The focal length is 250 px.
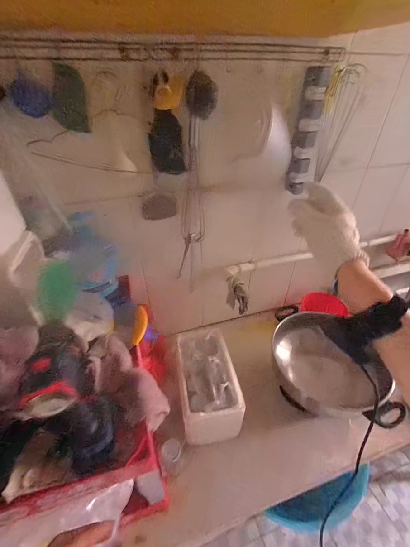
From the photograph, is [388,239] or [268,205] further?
[388,239]

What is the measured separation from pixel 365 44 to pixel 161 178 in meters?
0.626

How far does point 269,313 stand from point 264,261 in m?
0.241

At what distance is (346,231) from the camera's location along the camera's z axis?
1.107ft

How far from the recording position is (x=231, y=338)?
107.8 centimetres

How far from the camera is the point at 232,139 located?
662 millimetres

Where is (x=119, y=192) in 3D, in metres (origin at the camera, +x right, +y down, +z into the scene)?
(-0.230, -0.219, 0.679)

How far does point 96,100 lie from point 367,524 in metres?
1.842

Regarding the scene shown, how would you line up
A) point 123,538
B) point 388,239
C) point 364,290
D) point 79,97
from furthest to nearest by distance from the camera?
point 388,239
point 123,538
point 79,97
point 364,290

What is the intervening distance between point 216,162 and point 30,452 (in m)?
0.735

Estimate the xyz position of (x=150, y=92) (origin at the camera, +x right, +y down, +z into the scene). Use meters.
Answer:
(-0.120, -0.401, 0.560)

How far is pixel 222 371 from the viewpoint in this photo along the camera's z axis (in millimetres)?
740

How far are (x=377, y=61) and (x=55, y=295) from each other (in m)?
1.010

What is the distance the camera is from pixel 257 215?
2.803 feet

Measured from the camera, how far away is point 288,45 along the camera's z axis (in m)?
0.587

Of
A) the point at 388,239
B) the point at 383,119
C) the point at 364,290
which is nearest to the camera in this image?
the point at 364,290

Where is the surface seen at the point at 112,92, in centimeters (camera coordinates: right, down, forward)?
(-20.0, -39.3, 54.9)

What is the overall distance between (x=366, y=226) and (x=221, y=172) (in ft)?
2.541

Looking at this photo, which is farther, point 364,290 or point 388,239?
point 388,239

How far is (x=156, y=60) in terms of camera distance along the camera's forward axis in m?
0.526

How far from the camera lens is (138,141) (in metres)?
0.621

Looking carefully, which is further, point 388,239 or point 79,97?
point 388,239

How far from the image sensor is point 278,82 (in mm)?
623
